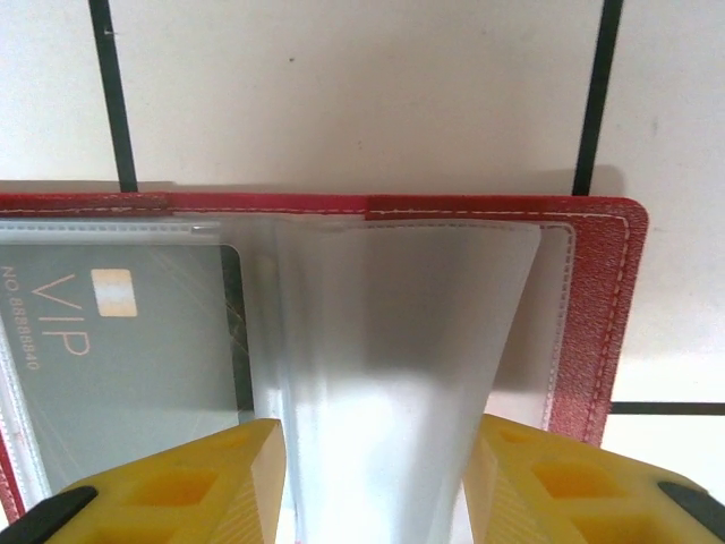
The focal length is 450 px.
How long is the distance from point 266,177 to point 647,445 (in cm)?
12.2

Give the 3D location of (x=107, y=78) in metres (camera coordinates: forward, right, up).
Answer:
(0.091, -0.052, 0.040)

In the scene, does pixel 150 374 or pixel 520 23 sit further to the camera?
pixel 150 374

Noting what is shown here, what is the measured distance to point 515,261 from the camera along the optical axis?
9.7cm

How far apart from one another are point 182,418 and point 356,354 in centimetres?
4.9

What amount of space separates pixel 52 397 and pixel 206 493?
2.92 inches

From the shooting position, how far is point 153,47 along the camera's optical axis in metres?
0.088

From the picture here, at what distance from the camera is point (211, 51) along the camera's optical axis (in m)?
0.089

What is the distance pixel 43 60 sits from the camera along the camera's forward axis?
8.9 cm

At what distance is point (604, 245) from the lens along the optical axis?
9.7cm

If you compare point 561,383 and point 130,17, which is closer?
point 130,17

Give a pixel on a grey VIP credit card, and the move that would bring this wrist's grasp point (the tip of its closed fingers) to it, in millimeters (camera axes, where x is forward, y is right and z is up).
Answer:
(114, 329), offset (12, -60, 22)

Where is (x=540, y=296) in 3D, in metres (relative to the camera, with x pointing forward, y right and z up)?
(0.101, 0.041, -0.004)

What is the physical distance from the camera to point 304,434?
0.110 meters

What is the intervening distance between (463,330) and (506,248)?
0.020m

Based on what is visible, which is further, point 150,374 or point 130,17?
point 150,374

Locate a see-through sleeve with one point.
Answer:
(397, 341)

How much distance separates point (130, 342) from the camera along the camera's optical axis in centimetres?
10.6

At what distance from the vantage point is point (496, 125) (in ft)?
0.305
